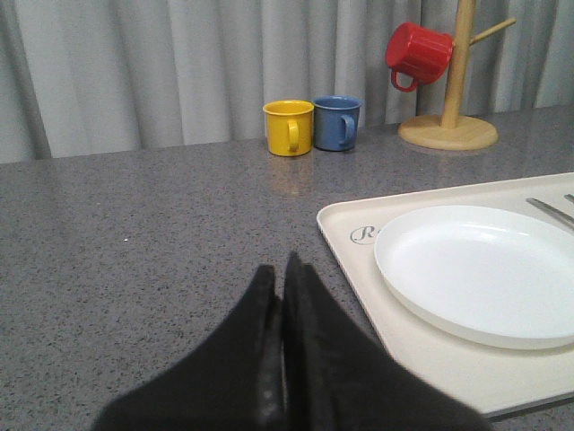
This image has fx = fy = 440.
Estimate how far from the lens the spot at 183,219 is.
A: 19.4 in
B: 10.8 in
A
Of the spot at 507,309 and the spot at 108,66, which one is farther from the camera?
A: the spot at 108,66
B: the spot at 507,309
A
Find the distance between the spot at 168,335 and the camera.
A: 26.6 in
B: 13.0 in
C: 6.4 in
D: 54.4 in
B
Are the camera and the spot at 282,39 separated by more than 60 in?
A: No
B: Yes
A
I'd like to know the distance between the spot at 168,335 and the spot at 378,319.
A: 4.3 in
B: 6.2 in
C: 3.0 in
B
